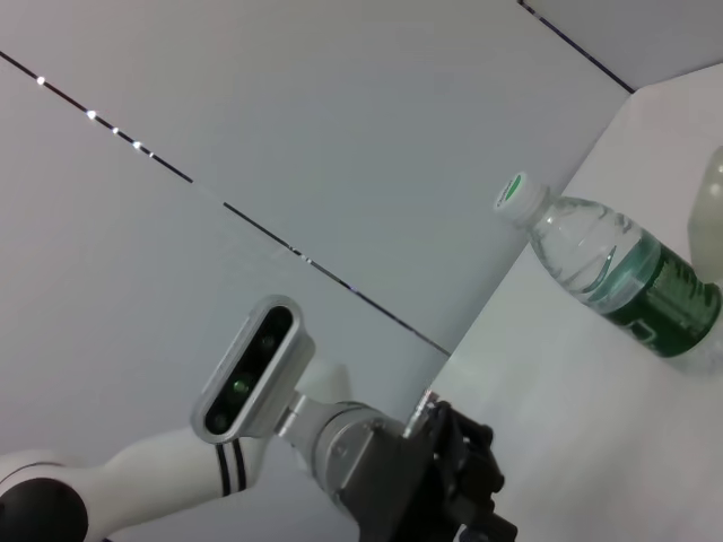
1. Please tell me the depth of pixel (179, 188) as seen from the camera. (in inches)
32.3 inches
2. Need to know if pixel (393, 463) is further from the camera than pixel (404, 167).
No
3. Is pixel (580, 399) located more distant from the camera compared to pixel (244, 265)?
No
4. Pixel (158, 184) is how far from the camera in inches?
32.1 inches
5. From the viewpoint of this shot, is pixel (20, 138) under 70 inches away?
Yes
